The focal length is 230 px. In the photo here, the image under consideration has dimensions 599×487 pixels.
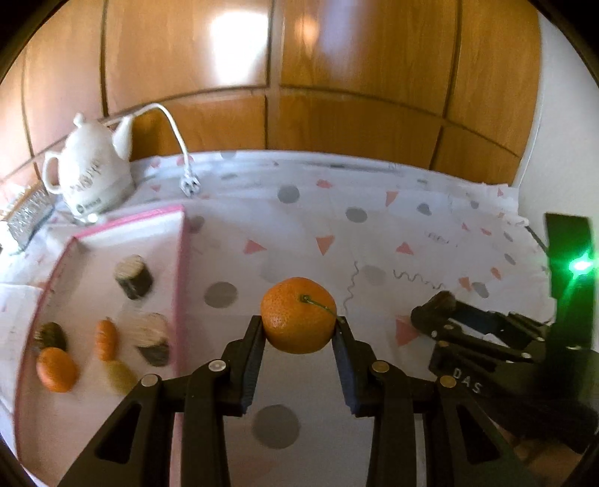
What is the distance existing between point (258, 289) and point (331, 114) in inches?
14.66

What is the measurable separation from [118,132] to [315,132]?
37.5cm

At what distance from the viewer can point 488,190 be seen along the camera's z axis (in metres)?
0.43

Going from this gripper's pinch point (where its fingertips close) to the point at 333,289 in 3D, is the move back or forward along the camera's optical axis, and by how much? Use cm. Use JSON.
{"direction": "forward", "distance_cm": 8.1}

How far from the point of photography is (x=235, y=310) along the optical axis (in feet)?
0.60

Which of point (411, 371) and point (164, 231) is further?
point (164, 231)

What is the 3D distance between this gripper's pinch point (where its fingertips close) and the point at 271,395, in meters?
0.06

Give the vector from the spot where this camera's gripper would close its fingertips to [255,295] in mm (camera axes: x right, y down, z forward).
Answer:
(-36, -4, 67)

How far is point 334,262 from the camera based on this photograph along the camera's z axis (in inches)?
9.42

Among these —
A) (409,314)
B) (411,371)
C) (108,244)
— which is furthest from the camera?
(108,244)

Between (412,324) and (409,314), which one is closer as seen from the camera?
(412,324)

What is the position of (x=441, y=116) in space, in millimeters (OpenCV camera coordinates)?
(326, -325, 368)

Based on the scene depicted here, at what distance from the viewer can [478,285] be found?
0.751 ft

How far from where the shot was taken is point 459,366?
8.8 cm

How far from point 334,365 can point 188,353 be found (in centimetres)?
11.0

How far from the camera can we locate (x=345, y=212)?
1.024ft

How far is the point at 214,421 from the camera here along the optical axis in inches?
1.91

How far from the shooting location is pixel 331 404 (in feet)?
0.44

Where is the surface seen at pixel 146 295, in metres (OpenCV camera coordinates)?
(-0.142, 0.033, 0.181)

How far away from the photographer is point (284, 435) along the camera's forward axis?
0.376 ft

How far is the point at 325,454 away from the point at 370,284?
0.530 ft

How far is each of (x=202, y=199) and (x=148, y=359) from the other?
8.74 inches

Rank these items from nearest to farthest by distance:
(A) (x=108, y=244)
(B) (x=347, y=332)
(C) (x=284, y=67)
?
(B) (x=347, y=332) → (A) (x=108, y=244) → (C) (x=284, y=67)

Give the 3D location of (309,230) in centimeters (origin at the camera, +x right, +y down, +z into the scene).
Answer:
(1.5, -3.6, 27.5)

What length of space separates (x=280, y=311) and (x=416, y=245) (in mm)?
243

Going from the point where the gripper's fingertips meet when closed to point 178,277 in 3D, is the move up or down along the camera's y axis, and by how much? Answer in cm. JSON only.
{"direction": "up", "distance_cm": 2.1}

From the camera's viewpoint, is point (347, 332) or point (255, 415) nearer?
point (347, 332)
